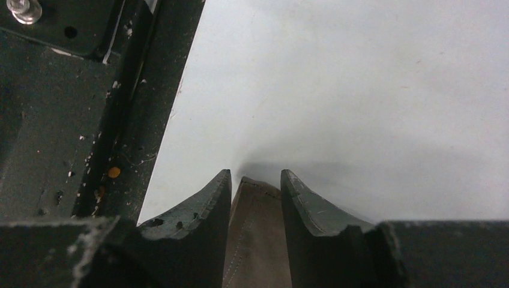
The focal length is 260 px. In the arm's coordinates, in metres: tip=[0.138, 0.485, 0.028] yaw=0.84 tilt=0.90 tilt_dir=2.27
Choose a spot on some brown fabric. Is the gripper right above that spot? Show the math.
Brown fabric: pixel (257, 266)
Spot straight below the gripper: (252, 172)
Gap right in the image: about 0.003 m
Gap up in the image: about -0.060 m
Image right, in the arm's axes = (cos(yaw), sin(yaw)) = (cos(0.84), sin(0.84)) = (0.667, 0.745)
Image up, in the arm's axes = (-sin(yaw), cos(yaw)) = (-0.745, 0.667)
Move = gap right * image right + gap up * image up = 0.003 * (0.667, 0.745) + (-0.060) * (-0.745, 0.667) = (0.047, -0.038) m
Goal = tip + move = (0.138, 0.485) + (0.047, -0.038) = (0.185, 0.447) m
Length of the move = sqrt(0.047^2 + (-0.038)^2) = 0.060 m
Lined up (within 0.02 m)? 0.060 >= 0.02, so no
